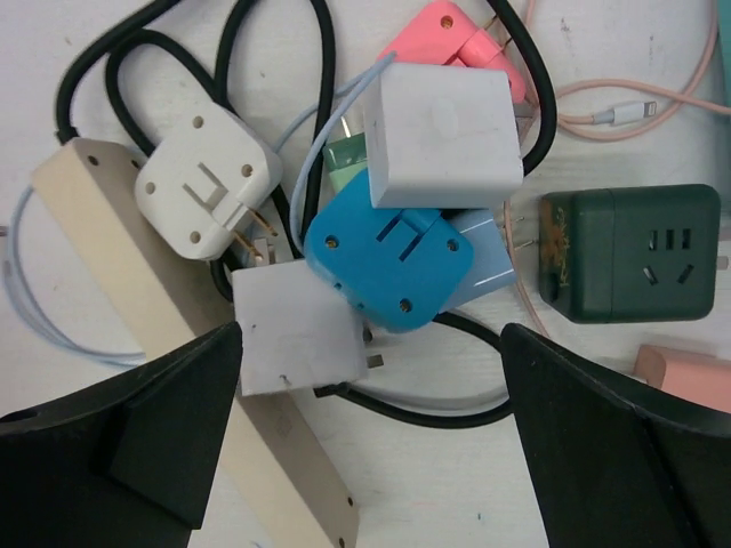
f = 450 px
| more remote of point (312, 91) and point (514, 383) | Point (312, 91) |
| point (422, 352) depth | 9.9 inches |
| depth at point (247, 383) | 7.5 inches |
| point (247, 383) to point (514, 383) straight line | 4.4 inches |
